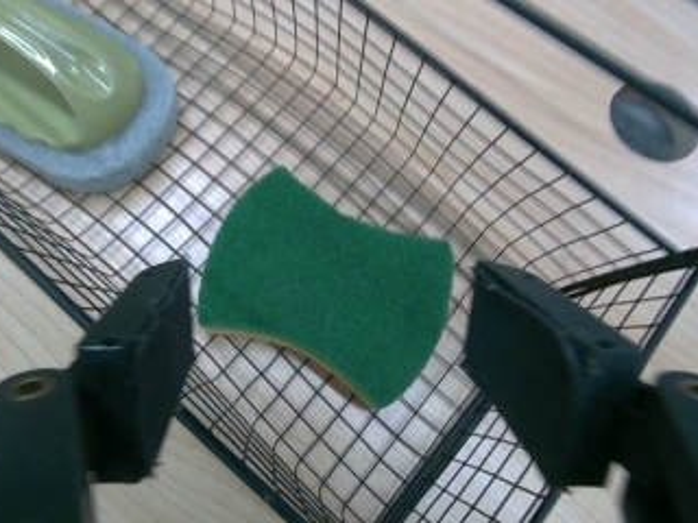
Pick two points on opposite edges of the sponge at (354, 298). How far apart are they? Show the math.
Actual size ~ 10.1 cm
Edges: (218, 231), (437, 339)
Size in pixels = sqrt((437 - 218)**2 + (339 - 231)**2) = 244 px
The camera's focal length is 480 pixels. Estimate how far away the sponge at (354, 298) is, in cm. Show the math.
Distance = focal length * actual size / size in pixels = 480 * 10.1 / 244 = 19.9 cm
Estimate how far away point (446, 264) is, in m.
0.20
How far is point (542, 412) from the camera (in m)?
0.07
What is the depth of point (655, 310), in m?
0.23
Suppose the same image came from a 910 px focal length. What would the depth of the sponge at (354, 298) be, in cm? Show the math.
Distance = focal length * actual size / size in pixels = 910 * 10.1 / 244 = 37.7 cm
